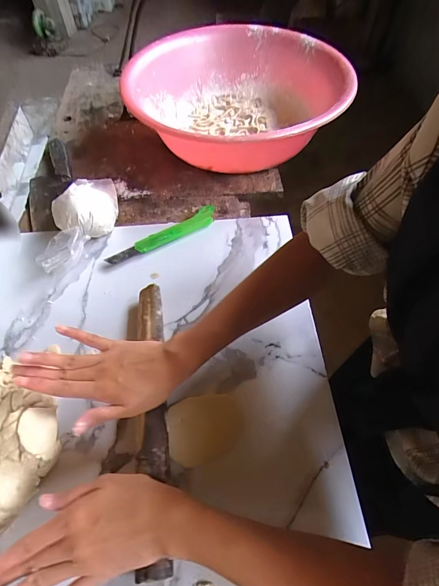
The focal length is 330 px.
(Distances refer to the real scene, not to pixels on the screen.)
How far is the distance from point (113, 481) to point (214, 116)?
2.267 feet

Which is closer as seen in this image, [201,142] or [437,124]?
[437,124]

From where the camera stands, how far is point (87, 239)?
0.510 meters

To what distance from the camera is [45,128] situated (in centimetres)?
219.6

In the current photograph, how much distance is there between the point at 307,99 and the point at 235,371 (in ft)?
2.047

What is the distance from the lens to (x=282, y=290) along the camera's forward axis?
13.72 inches

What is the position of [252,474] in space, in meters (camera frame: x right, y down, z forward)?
(0.035, 0.196, 0.352)

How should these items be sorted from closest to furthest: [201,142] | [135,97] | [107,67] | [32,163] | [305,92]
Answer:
[201,142], [135,97], [305,92], [107,67], [32,163]

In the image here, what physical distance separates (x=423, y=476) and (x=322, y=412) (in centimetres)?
14.4

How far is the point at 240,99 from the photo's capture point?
2.486ft

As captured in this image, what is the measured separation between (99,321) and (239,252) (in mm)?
229

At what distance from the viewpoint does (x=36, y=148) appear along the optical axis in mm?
2047

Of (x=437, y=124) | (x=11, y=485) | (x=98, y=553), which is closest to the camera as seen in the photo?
(x=437, y=124)

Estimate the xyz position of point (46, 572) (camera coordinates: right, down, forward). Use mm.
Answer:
(-142, 229, 267)

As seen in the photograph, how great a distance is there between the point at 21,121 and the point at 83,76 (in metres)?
1.487

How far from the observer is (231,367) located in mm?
410

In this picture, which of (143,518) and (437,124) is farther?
(143,518)

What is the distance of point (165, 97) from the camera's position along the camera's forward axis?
2.209ft

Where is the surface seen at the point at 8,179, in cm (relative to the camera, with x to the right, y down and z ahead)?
(-112.0, -60.4, 173.1)

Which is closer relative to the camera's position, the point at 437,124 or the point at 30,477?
the point at 437,124

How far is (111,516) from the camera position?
0.275 m

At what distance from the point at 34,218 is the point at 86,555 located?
0.493m

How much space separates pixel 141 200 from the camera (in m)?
0.590
